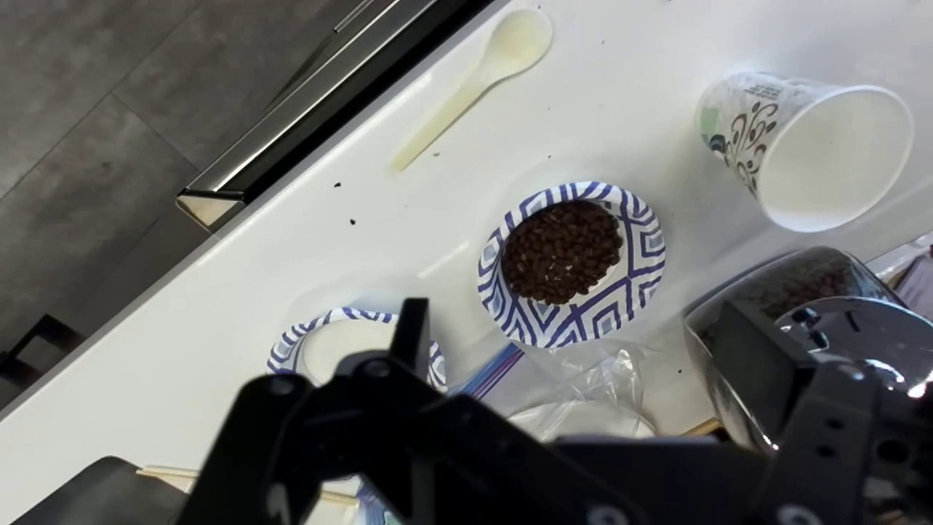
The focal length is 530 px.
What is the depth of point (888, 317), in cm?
35.2
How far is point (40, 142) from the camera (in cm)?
118.7
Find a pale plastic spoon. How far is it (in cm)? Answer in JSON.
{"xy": [520, 42], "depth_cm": 35.9}
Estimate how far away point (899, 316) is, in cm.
35.0
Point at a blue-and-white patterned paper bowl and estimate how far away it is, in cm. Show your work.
Pixel: (536, 323)
Edges: (477, 285), (663, 241)
Size in the image = sqrt((663 - 477)**2 + (285 - 241)**2) = 191 px
Real size ~ 14.8 cm
Depth = focal length * real size / size in the image = 530 * 14.8 / 191 = 41.1 cm
